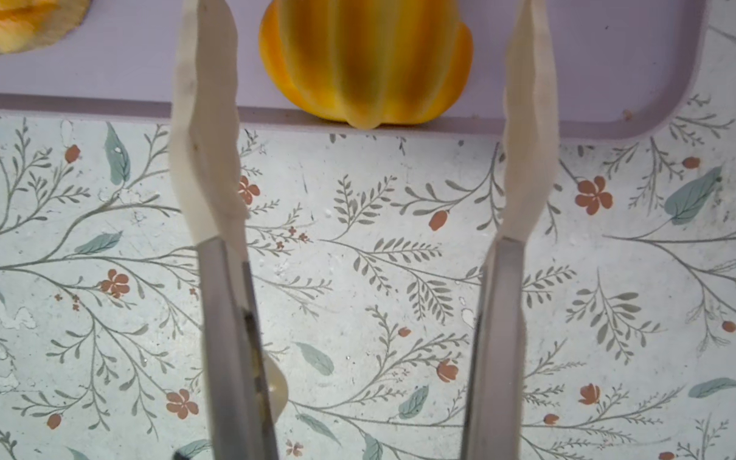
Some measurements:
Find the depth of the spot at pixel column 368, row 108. 6.7 in
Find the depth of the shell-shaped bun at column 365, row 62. 6.1 in
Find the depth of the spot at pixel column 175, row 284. 8.8 in
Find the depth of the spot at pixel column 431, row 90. 6.8 in
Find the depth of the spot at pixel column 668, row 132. 8.0 in
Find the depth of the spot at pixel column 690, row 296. 8.5 in
